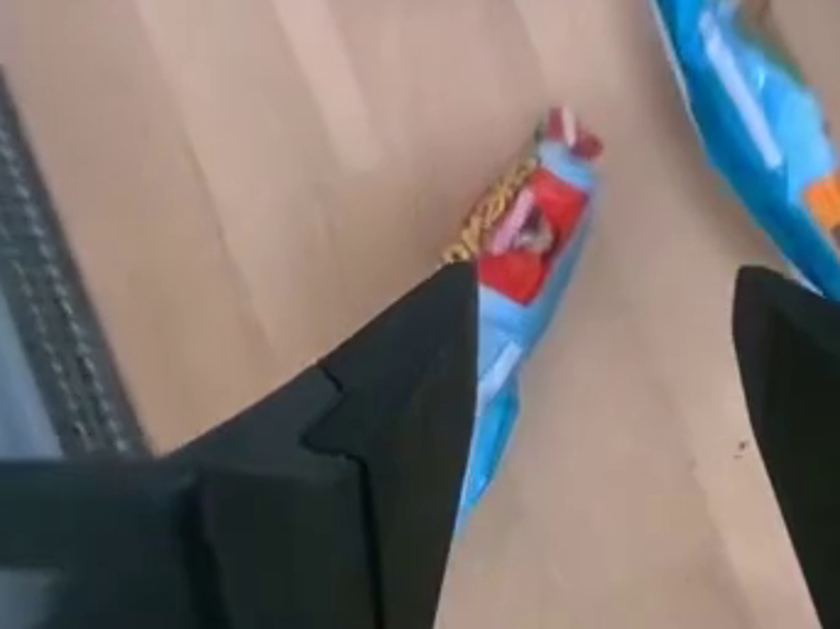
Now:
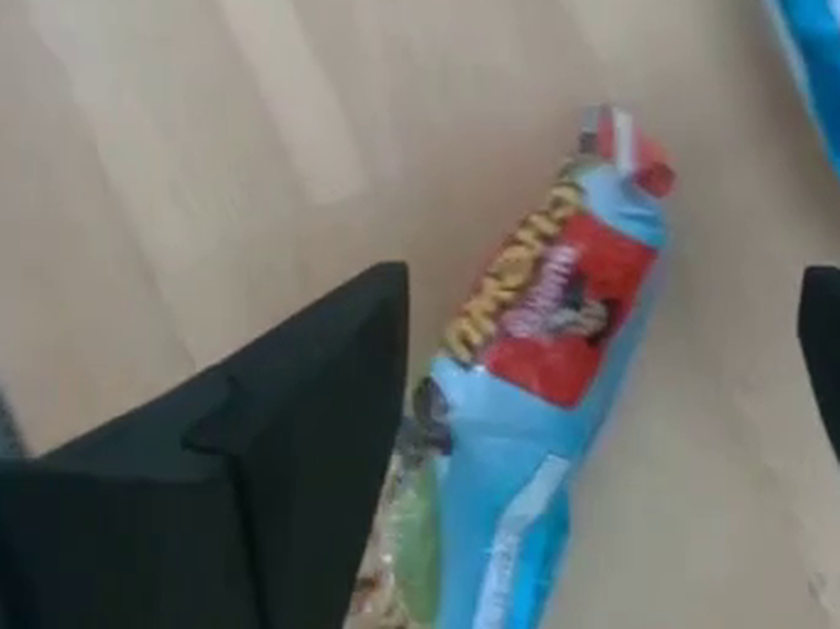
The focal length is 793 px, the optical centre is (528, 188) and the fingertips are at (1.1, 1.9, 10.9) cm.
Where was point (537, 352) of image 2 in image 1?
[506, 265]
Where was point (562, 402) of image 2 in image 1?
[521, 301]
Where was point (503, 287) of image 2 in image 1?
[485, 221]
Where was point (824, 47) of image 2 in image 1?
[701, 77]
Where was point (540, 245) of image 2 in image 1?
[510, 193]
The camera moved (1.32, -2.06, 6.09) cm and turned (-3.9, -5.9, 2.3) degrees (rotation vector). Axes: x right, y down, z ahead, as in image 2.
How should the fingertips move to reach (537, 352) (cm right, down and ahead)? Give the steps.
In image 1: (506, 265)
Lens distortion: small
With the camera's turn undone = (506, 265) rotated by (3.9, 5.9, -2.3) degrees = (590, 210)
Parallax in y = 210 − 352 = -142 px
Pixels from centre = 210 − 188 = 22 px
Depth = (focal length × move down − pixels from centre × move ahead) ÷ parallax = (793 × (-2.06) − 22 × 6.09) ÷ (-142) = (-1633.58 − 133.98) ÷ (-142) = -1767.56 ÷ (-142) = 12.4 cm
Right of the camera = (x − centre x) × depth ÷ focal length = (537 − 528) × 12.4 ÷ 793 = 0.1 cm
Down from the camera = (y − centre y) × depth ÷ focal length = (352 − 188) × 12.4 ÷ 793 = 2.6 cm
Offset = (right, down, depth) − fingertips = (0.1, 2.6, 12.4) − (1.1, 1.9, 10.9) = (-1.0, 0.7, 1.5) cm
Between the fingers? maybe
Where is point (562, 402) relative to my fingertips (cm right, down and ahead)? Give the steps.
In image 1: (521, 301)
Lens distortion: small
With the camera's turn undone = (521, 301) rotated by (3.9, 5.9, -2.3) degrees = (606, 245)
Parallax in y = 245 − 402 = -157 px
Pixels from centre = 245 − 188 = 57 px
Depth = (focal length × move down − pixels from centre × move ahead) ÷ parallax = (793 × (-2.06) − 57 × 6.09) ÷ (-157) = (-1633.58 − 347.13) ÷ (-157) = -1980.71 ÷ (-157) = 12.6 cm
Right of the camera = (x − centre x) × depth ÷ focal length = (562 − 528) × 12.6 ÷ 793 = 0.5 cm
Down from the camera = (y − centre y) × depth ÷ focal length = (402 − 188) × 12.6 ÷ 793 = 3.4 cm
Offset = (right, down, depth) − fingertips = (0.5, 3.4, 12.6) − (1.1, 1.9, 10.9) = (-0.6, 1.5, 1.7) cm
Between the fingers? no
